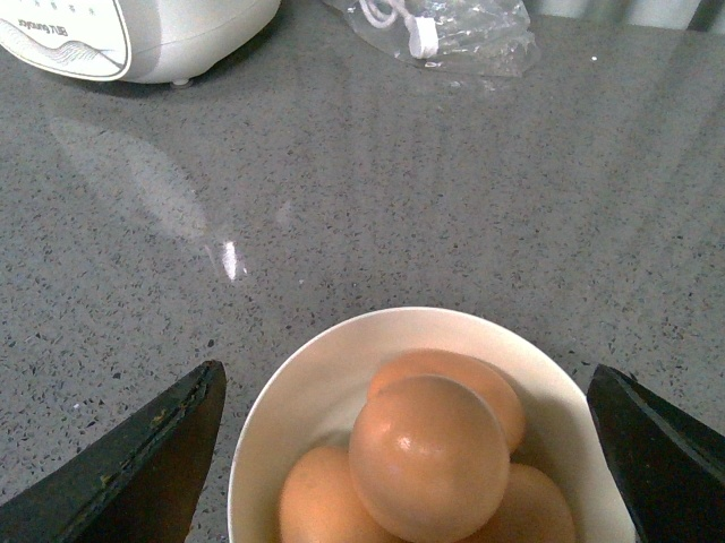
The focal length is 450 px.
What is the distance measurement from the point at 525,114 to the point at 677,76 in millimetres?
154

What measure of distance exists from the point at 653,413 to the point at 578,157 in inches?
10.63

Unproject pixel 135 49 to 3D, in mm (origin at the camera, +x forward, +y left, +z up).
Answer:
(311, 159, 159)

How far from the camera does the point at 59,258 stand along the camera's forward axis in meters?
0.257

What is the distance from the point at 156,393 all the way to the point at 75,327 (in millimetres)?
63

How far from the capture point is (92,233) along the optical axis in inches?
10.58

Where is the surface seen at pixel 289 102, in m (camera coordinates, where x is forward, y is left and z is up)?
(0.359, 0.059, 0.140)

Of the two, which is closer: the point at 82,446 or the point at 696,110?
the point at 82,446

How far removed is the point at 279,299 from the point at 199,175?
0.122m

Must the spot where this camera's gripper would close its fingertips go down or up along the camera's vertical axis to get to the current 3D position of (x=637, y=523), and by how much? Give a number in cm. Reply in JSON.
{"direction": "down", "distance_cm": 2.5}

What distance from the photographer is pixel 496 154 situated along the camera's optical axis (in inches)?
12.33

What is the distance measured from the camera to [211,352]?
21.6 cm

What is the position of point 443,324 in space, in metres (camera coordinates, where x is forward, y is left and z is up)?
(0.169, -0.030, -0.018)

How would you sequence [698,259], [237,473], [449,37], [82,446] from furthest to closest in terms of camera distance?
[449,37] → [698,259] → [82,446] → [237,473]

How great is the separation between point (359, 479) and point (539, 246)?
185mm

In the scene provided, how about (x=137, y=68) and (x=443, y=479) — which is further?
(x=137, y=68)

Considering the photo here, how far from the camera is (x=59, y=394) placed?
204 millimetres

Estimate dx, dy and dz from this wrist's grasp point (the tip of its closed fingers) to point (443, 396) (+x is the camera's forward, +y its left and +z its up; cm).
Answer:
(1.1, -1.2, -0.7)

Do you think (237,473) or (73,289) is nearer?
(237,473)

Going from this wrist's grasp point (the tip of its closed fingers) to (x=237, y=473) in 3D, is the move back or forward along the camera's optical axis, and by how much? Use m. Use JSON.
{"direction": "forward", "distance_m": 0.037}

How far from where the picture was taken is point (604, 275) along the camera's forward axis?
0.243 metres

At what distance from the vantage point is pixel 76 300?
23.7 cm

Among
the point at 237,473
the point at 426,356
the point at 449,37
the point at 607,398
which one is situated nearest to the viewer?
the point at 607,398

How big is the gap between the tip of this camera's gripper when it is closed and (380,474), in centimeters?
3.0

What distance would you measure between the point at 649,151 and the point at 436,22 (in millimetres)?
200

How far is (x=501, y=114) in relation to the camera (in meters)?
0.344

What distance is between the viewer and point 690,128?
0.331 metres
